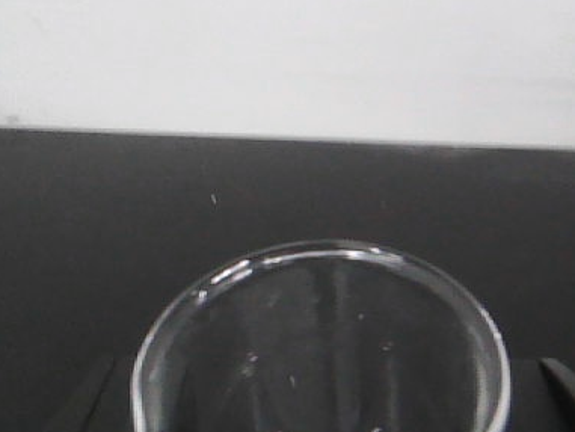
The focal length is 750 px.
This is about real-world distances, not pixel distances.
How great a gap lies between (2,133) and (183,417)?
0.727 metres

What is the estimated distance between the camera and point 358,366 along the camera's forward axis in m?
0.131

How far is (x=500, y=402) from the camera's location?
0.313ft

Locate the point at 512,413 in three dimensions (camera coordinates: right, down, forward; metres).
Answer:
(0.029, 0.025, 0.096)

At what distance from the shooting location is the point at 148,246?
2.027ft

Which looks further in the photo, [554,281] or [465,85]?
[465,85]

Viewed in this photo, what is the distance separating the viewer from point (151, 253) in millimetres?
612

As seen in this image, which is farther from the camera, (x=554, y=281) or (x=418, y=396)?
(x=554, y=281)

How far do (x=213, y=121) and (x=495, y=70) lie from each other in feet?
0.952

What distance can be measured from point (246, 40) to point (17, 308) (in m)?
0.332

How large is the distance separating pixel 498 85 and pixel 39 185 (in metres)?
0.451

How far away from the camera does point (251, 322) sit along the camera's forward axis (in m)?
0.130

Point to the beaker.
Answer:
(317, 390)

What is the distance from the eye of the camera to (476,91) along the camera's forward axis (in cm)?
74.9

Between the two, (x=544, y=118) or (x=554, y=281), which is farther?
(x=544, y=118)

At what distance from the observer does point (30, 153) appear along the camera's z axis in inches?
29.34

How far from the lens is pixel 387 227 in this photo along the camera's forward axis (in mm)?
653

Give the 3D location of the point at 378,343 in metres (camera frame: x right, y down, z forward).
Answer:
(0.016, 0.022, 0.128)
